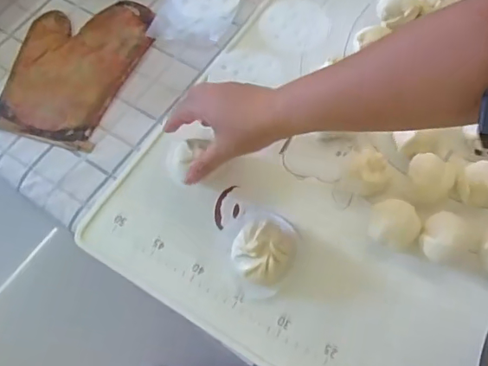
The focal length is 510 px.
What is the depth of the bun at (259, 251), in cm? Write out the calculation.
Edges: (264, 216), (264, 286)
Actual size ≈ 6.7 cm
Size in pixels = 286 - 216 = 70 px
Depth = focal length * actual size / size in pixels = 510 * 6.7 / 70 = 48.8 cm
